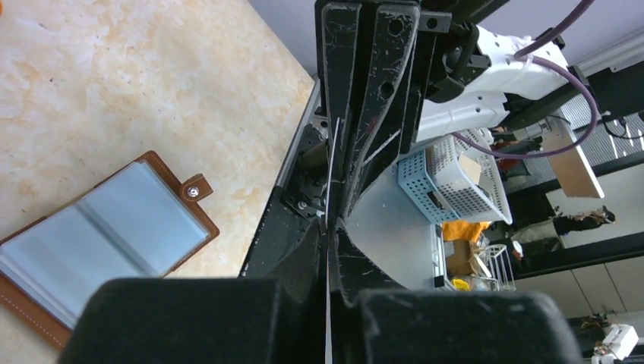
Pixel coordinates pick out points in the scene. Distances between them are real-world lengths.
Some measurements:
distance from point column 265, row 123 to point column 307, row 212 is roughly 6.3 in
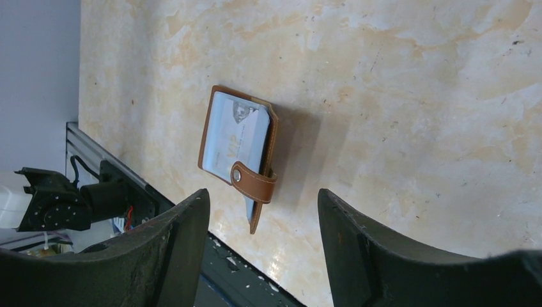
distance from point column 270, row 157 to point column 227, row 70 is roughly 5.5 in
